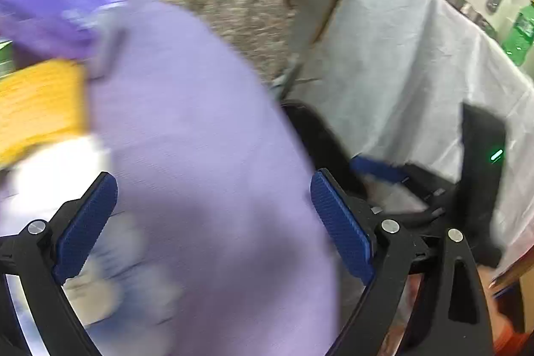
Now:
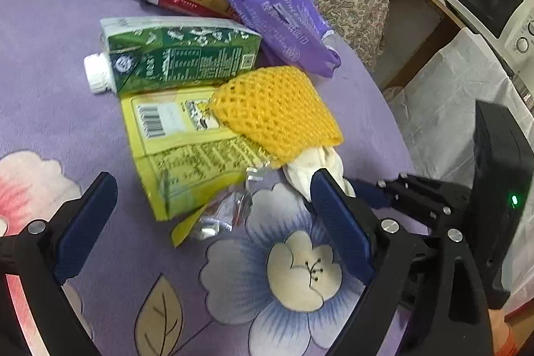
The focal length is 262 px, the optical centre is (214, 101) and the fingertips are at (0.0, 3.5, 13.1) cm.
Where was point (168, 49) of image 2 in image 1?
out of view
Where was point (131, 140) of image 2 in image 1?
out of view
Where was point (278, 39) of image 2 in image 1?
[25, 38]
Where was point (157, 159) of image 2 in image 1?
out of view
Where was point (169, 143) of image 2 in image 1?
out of view
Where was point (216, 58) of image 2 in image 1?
out of view
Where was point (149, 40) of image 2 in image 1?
out of view
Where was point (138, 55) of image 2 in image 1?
out of view
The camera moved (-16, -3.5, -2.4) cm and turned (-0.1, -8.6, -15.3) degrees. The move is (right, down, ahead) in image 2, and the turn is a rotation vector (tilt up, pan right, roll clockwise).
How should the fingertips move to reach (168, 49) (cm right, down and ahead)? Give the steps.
Match in image 1: out of view, so can't triangulate
Depth by eye ≈ 16.8 cm
Right of the camera = (x − centre x) × depth ÷ focal length = (168 − 214) × 16.8 ÷ 262 = -2.9 cm
Down from the camera = (y − centre y) × depth ÷ focal length = (49 − 101) × 16.8 ÷ 262 = -3.3 cm
Offset = (right, down, depth) − fingertips = (-2.9, -3.3, 16.8) − (0.0, 3.5, 13.1) = (-2.9, -6.8, 3.7) cm
Between the fingers? no
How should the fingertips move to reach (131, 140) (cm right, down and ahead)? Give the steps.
Match in image 1: out of view, so can't triangulate
Depth by eye ≈ 16.2 cm
Right of the camera ≈ -5.3 cm
Down from the camera ≈ 2.5 cm
Offset = (right, down, depth) − fingertips = (-5.3, 2.5, 16.2) − (0.0, 3.5, 13.1) = (-5.3, -1.0, 3.1) cm
Between the fingers? no
